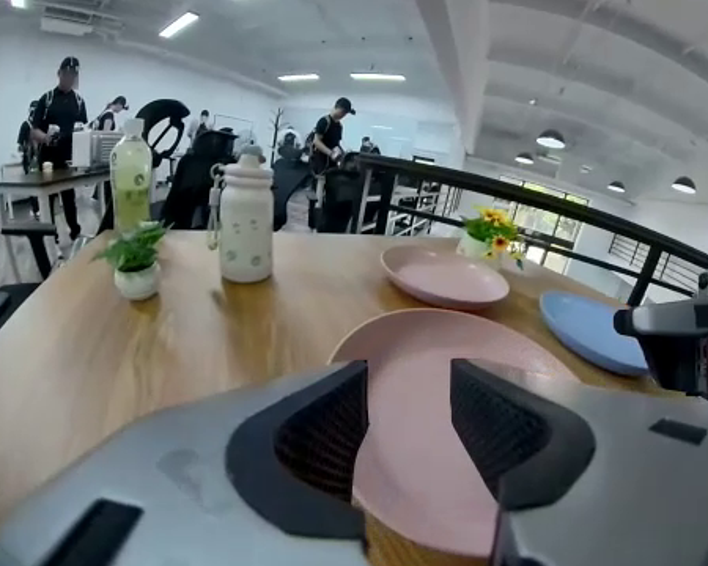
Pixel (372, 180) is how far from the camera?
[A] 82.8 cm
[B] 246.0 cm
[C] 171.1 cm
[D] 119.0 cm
[D]
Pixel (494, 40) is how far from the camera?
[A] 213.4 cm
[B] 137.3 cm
[A]
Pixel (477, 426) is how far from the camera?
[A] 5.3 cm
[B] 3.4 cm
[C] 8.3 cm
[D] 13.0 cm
[C]
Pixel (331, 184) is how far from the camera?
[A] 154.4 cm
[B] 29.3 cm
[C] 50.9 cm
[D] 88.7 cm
[A]
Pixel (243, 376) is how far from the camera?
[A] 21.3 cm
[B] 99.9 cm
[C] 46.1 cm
[A]
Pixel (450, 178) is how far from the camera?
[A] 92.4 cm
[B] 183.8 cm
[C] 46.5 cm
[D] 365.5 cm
[A]
